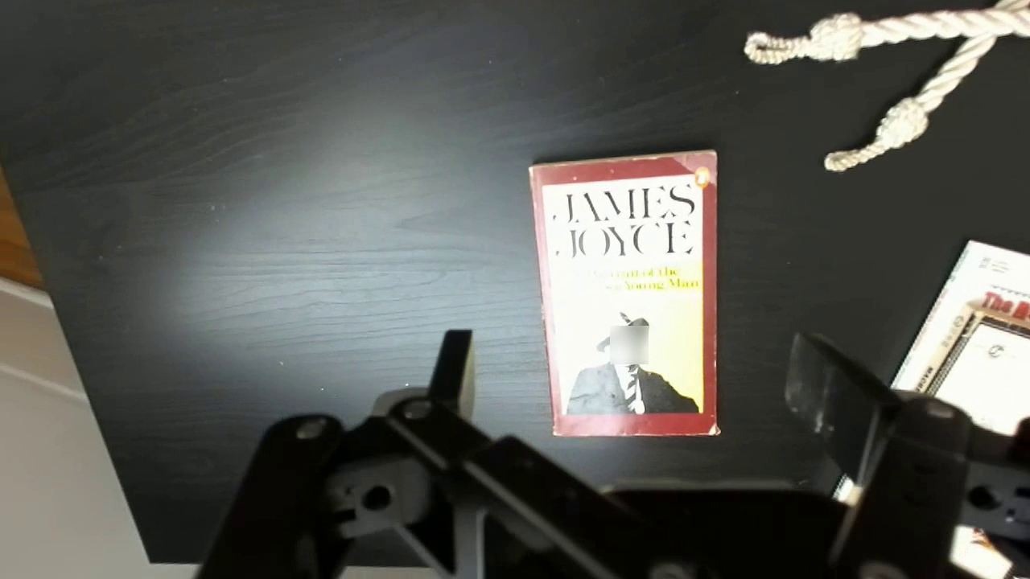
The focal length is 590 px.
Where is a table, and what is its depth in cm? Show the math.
Position in the image: (282, 241)
Endpoints: (47, 281), (941, 281)
Span in pixels = 941 − 47 = 894 px
Physical span ≈ 59.5 cm
Depth = focal length × physical span / span in pixels = 590 × 59.5 / 894 = 39.3 cm
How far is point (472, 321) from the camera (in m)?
0.395
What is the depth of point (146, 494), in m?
0.489
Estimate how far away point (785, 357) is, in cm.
37.4
